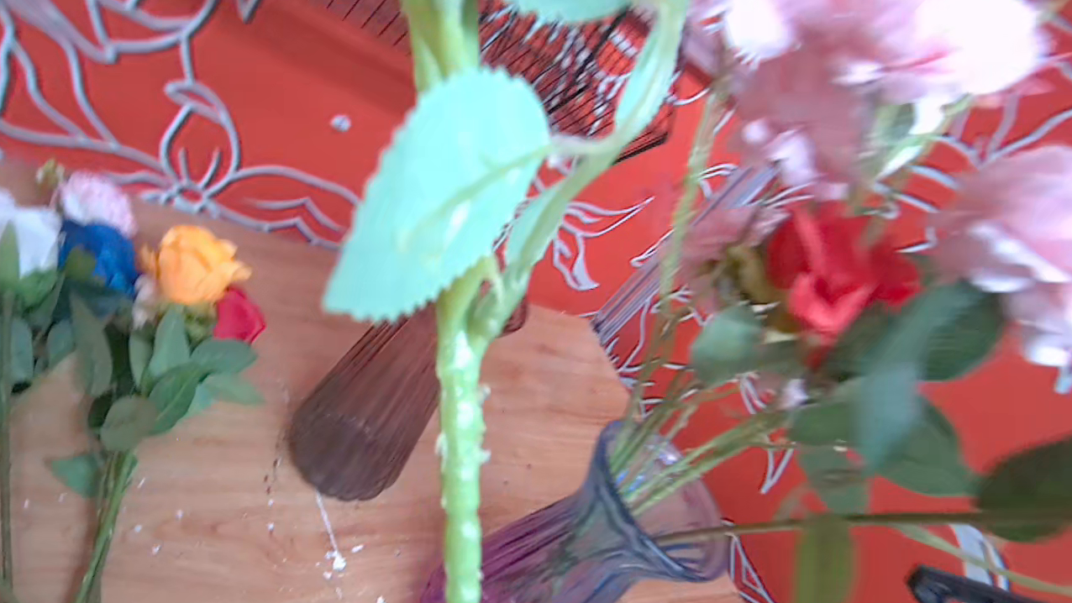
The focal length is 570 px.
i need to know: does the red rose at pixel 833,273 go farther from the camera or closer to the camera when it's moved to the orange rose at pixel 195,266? farther
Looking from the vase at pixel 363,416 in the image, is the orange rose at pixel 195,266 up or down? up
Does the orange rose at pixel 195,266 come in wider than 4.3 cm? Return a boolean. True
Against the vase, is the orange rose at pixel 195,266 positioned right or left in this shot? left
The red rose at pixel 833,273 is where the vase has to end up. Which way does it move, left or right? right
